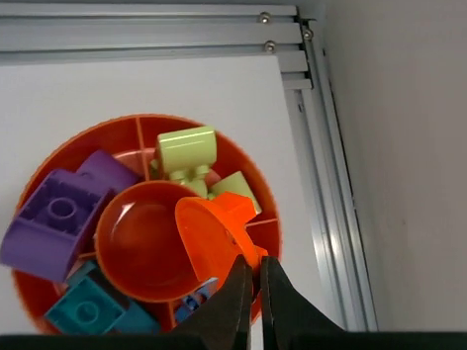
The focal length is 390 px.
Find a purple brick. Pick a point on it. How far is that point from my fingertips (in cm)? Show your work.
Where the fingertips would meet: pixel (256, 262), depth ≈ 14.9 cm
Purple brick: pixel (50, 229), depth ≈ 18.9 cm
Ahead = object depth - fingertip depth = 18.9 - 14.9 = 4.0 cm
Right of the fingertips ≈ -10.1 cm
Down from the fingertips ≈ -1.0 cm
Total distance = sqrt(ahead^2 + right^2 + down^2) = sqrt(4.0^2 + (-10.1)^2 + (-1.0)^2) = 10.9 cm
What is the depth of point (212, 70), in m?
0.339
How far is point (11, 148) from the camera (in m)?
0.284
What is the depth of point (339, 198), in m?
0.389
